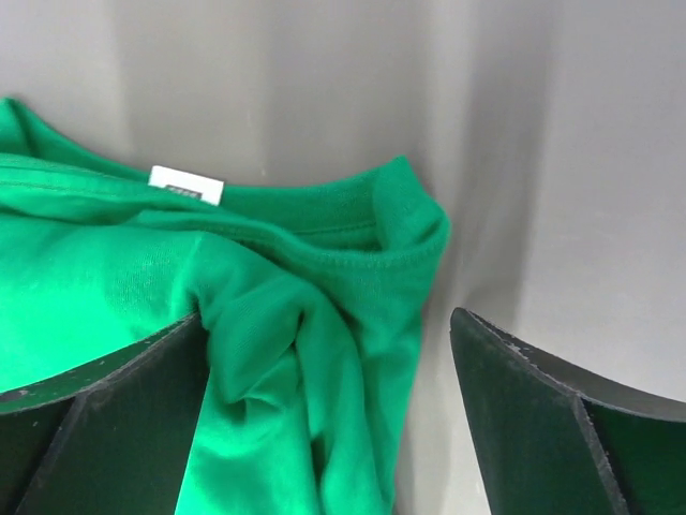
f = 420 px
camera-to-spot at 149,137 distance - 0.158m
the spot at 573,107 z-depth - 0.124m
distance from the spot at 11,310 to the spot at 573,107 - 0.197m
